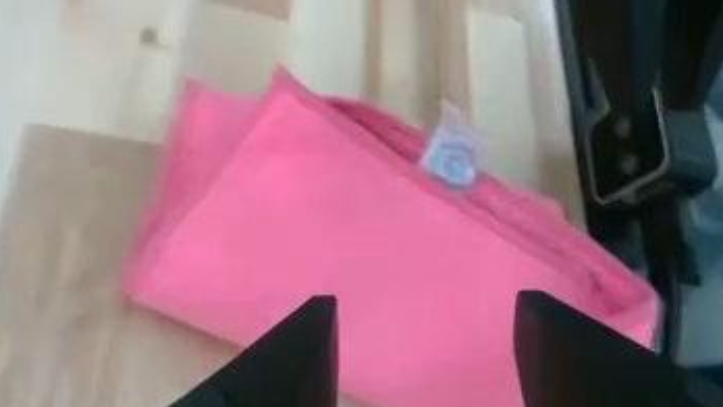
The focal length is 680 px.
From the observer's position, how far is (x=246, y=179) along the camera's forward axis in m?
0.213

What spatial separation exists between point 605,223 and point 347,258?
0.447 ft

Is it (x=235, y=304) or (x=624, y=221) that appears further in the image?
(x=624, y=221)

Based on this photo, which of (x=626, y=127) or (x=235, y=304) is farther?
(x=626, y=127)

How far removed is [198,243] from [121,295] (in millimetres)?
33

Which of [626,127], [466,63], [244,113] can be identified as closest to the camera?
[244,113]

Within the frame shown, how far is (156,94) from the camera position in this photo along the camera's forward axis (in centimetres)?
25.7

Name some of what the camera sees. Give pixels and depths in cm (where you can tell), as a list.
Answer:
- white tag (449, 154)
- towel (377, 275): 22.1 cm

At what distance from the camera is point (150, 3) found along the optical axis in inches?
10.81

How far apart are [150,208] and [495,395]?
0.444 ft

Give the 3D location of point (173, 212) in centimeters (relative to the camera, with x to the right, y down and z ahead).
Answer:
(-6.1, 0.3, 22.0)

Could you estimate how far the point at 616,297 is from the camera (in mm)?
224

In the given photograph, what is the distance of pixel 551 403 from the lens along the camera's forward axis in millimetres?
90

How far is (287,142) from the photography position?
213mm

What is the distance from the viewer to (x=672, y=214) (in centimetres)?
27.1

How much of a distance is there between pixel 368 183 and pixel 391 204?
0.010m

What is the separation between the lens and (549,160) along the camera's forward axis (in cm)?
30.8

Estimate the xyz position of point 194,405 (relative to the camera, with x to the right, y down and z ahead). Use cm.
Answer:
(-1.7, 2.0, 6.8)
